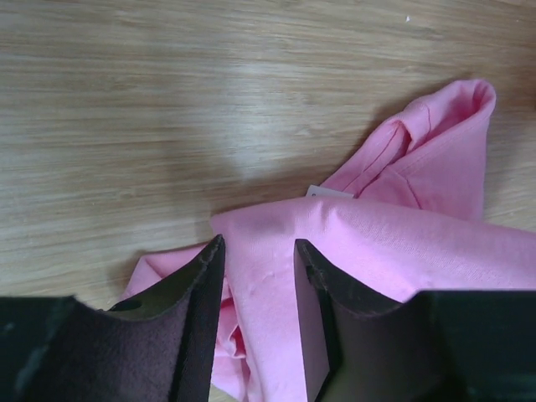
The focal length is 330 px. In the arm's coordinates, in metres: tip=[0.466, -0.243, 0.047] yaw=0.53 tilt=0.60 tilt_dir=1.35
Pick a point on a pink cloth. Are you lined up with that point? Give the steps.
Pink cloth: at (412, 234)
Where the gripper would land if lowered vertically: (254, 234)
Error right in the image ≈ 0.070 m
Error up in the image ≈ -0.002 m
Image right, in the arm's axes = (cos(yaw), sin(yaw)) = (cos(0.53), sin(0.53)) = (0.863, 0.506)
Image up, in the arm's axes = (-sin(yaw), cos(yaw)) = (-0.506, 0.863)
Move = error right × image right + error up × image up = 0.070 × (0.863, 0.506) + (-0.002) × (-0.506, 0.863) = (0.061, 0.034) m
New position = tip + move = (0.466, -0.243) + (0.061, 0.034) = (0.527, -0.209) m
Distance to move = √(0.061² + 0.034²) = 0.070 m
Lined up (within 0.02 m)? 0.070 ≥ 0.02, so no
